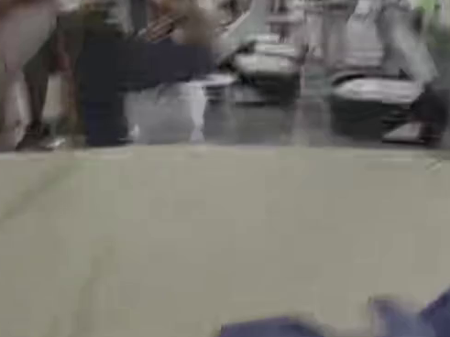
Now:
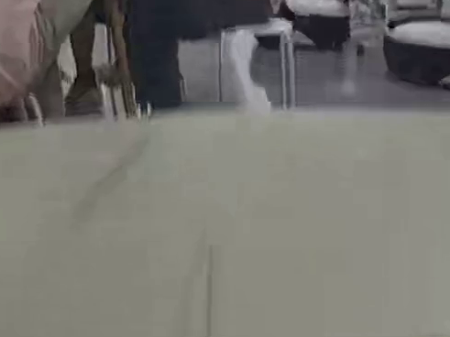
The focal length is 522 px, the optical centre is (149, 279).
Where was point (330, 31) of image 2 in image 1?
[281, 89]
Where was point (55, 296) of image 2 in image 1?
out of view
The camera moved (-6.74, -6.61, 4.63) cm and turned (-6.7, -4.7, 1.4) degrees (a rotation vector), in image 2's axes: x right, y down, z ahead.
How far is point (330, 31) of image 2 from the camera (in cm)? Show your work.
Same point in image 1: (281, 89)
Lens distortion: too large to triangulate
Estimated depth ~ 314.3 cm
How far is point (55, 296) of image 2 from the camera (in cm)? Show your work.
Same point in image 1: out of view, so can't triangulate
Estimated depth ~ 50.1 cm
